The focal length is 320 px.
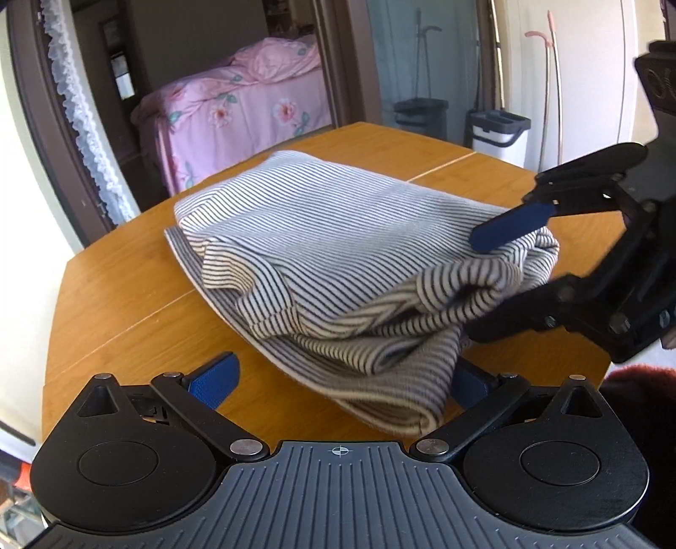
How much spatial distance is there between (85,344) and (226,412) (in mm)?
180

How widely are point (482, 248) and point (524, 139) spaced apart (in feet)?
3.791

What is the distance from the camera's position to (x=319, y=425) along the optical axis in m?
0.151

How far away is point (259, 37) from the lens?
8.867 ft

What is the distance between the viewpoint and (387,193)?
0.905ft

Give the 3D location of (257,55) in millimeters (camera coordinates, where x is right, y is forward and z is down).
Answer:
(-338, 1048, -934)

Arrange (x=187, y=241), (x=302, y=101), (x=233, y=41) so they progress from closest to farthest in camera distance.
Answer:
(x=187, y=241) < (x=302, y=101) < (x=233, y=41)

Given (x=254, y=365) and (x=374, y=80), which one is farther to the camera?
(x=374, y=80)

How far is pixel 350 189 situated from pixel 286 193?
60 millimetres

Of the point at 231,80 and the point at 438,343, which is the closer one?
the point at 438,343

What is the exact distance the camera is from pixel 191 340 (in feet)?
0.682

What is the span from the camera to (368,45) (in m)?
0.720

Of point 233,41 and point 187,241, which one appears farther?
point 233,41

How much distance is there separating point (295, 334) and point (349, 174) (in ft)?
0.648

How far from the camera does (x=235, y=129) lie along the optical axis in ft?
3.882

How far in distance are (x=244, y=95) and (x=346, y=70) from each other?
1.884ft

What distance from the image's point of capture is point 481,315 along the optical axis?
5.09 inches

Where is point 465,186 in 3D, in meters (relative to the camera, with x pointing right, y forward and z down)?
(0.139, 0.319, -0.103)

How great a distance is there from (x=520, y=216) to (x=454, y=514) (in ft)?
0.562

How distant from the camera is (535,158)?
3.808 ft

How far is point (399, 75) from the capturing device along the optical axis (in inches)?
57.10

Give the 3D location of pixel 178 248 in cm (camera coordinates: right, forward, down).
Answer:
(-14.8, 26.7, -2.9)

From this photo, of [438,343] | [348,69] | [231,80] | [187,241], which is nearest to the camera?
[438,343]
